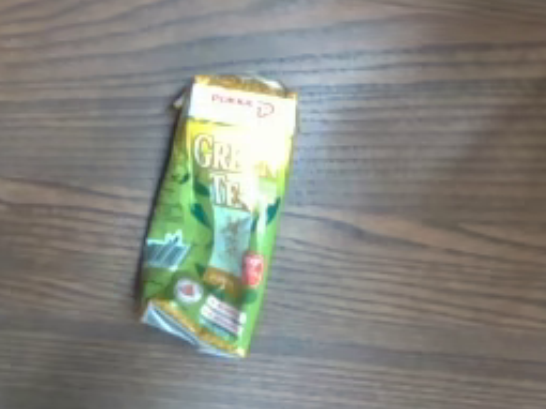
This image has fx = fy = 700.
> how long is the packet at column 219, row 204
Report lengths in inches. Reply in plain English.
About 5.2in, I think.
